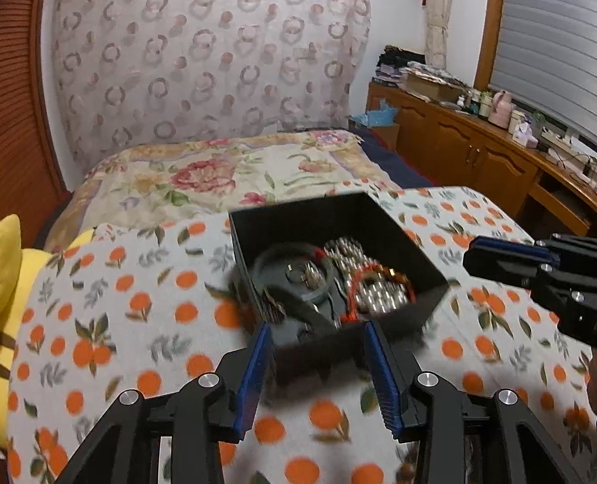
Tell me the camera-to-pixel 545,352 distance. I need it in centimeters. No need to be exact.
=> 17 centimetres
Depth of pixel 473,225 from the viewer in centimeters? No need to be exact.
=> 33 centimetres
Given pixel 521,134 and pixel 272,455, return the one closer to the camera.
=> Pixel 272,455
